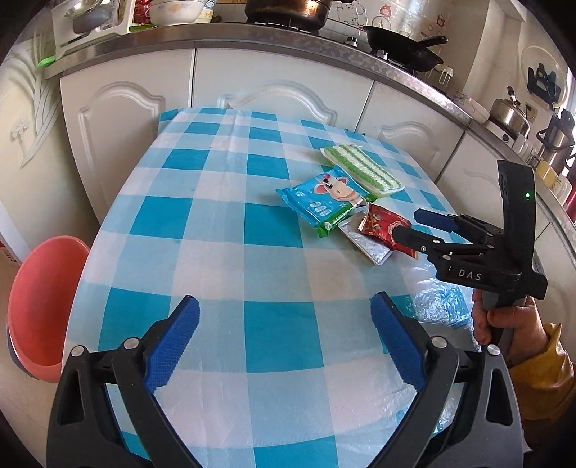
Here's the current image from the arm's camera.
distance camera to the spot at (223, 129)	349 mm.
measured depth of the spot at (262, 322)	154 mm.
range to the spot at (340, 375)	137 mm.
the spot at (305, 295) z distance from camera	178 mm.
